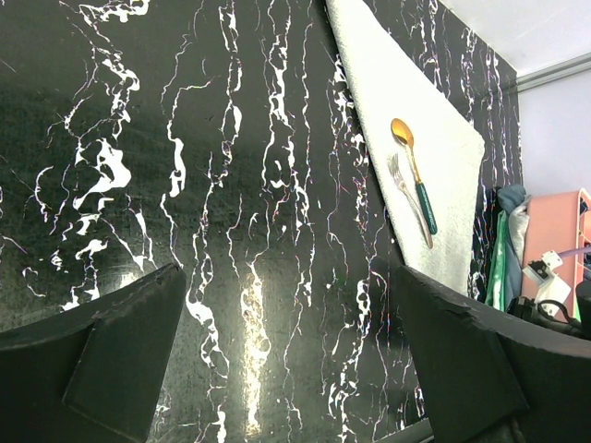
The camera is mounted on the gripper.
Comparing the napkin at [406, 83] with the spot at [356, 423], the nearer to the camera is the spot at [356, 423].
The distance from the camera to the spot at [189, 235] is 31.8 cm.
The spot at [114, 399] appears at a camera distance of 9.0 cm.
